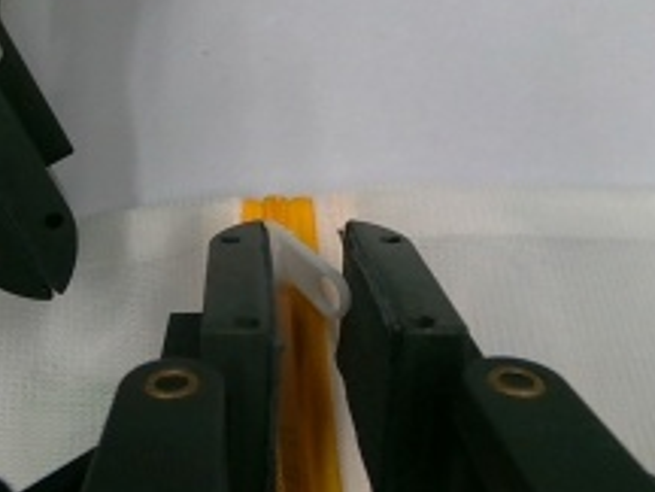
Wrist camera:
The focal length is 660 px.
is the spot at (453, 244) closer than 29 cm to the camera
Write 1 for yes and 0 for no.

1

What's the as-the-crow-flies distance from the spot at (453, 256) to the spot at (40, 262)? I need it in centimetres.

approx 7.6 cm

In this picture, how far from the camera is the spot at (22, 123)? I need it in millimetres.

100 mm from the camera.

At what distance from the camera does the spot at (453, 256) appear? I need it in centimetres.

Depth: 13.1 cm.

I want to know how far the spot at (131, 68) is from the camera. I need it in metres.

I'd estimate 0.138 m.

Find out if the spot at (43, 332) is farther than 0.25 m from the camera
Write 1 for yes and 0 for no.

0

